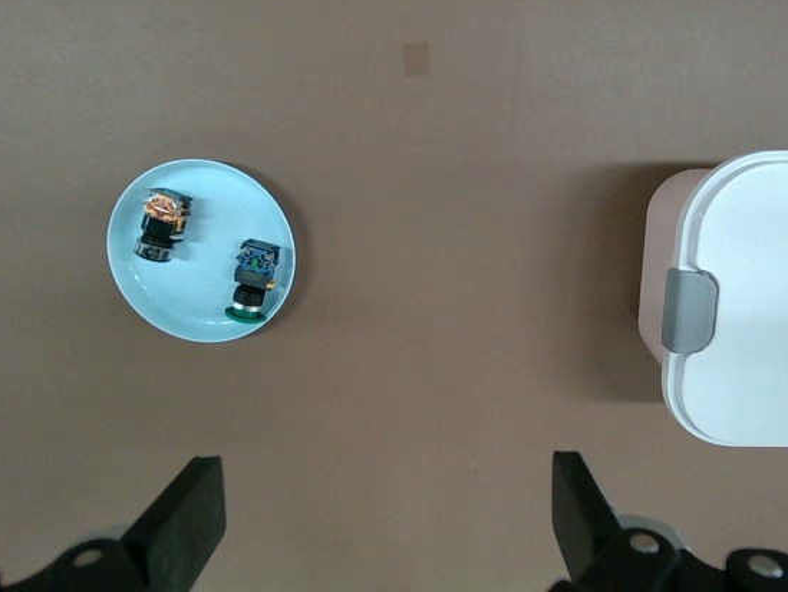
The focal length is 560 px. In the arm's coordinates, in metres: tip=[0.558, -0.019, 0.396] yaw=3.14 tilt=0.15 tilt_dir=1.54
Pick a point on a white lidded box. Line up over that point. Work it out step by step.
White lidded box: pixel (781, 305)
Going straight down, the gripper lands at: (417, 219)
Gap right in the picture ≈ 0.275 m
Gap up in the picture ≈ -0.042 m
Picture right, in the arm's axes = (cos(yaw), sin(yaw)) = (cos(3.14), sin(3.14)) = (-1.000, 0.002)
Picture up, in the arm's axes = (-sin(yaw), cos(yaw)) = (-0.002, -1.000)
Move = gap right · picture right + gap up · picture up = 0.275 · (-1.000, 0.002) + (-0.042) · (-0.002, -1.000) = (-0.275, 0.043) m
Goal = tip + move = (0.558, -0.019) + (-0.275, 0.043) = (0.283, 0.024) m
Distance to move = √((-0.275)² + 0.043²) = 0.278 m
Already lined up (within 0.02 m)? 0.278 ≥ 0.02, so no
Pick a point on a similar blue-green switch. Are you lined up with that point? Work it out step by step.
Similar blue-green switch: pixel (254, 273)
Going straight down, the gripper lands at: (417, 219)
Gap right in the picture ≈ -0.158 m
Gap up in the picture ≈ -0.043 m
Picture right, in the arm's axes = (cos(yaw), sin(yaw)) = (cos(3.14), sin(3.14)) = (-1.000, 0.002)
Picture up, in the arm's axes = (-sin(yaw), cos(yaw)) = (-0.002, -1.000)
Move = gap right · picture right + gap up · picture up = -0.158 · (-1.000, 0.002) + (-0.043) · (-0.002, -1.000) = (0.158, 0.043) m
Goal = tip + move = (0.558, -0.019) + (0.158, 0.043) = (0.716, 0.024) m
Distance to move = √(0.158² + 0.043²) = 0.164 m
Lined up (within 0.02 m)? 0.164 ≥ 0.02, so no
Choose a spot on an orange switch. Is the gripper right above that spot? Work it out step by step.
Orange switch: pixel (164, 220)
Going straight down, the gripper lands at: (417, 219)
Gap right in the picture ≈ -0.241 m
Gap up in the picture ≈ 0.010 m
Picture right, in the arm's axes = (cos(yaw), sin(yaw)) = (cos(3.14), sin(3.14)) = (-1.000, 0.002)
Picture up, in the arm's axes = (-sin(yaw), cos(yaw)) = (-0.002, -1.000)
Move = gap right · picture right + gap up · picture up = -0.241 · (-1.000, 0.002) + 0.010 · (-0.002, -1.000) = (0.241, -0.010) m
Goal = tip + move = (0.558, -0.019) + (0.241, -0.010) = (0.799, -0.029) m
Distance to move = √(0.241² + (-0.010)²) = 0.241 m
Lined up (within 0.02 m)? 0.241 ≥ 0.02, so no
